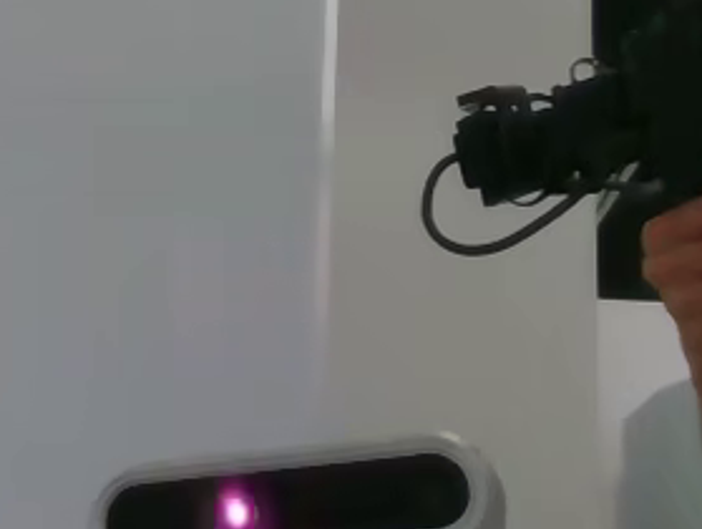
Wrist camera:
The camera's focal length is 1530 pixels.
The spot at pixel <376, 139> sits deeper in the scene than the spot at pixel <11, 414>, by forty-three inches.
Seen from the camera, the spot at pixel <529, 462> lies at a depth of sixty-eight inches.
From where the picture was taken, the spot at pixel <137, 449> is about twenty-nine inches away.
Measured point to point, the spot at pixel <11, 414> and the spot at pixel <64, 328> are two inches apart.
